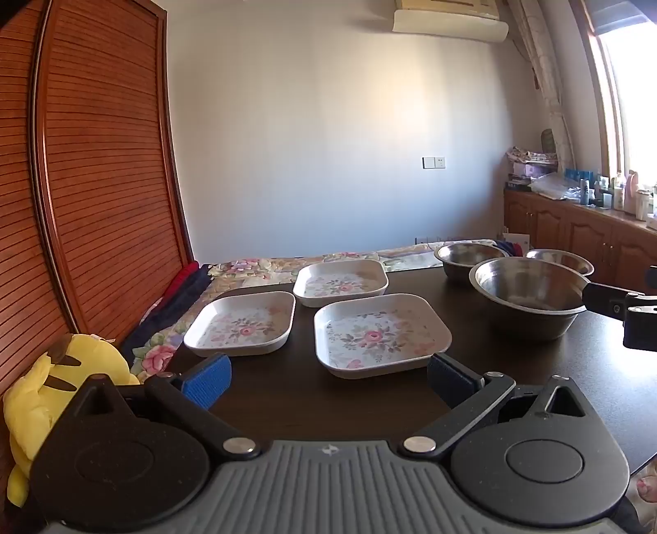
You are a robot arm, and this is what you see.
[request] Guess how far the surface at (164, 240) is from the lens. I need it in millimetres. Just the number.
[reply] 1100
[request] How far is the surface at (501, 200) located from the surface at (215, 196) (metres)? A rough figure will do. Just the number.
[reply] 2.17
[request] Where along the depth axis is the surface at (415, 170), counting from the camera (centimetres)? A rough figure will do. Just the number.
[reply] 201
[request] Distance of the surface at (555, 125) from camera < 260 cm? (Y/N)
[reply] Y
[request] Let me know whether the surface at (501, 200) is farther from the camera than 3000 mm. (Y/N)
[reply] N
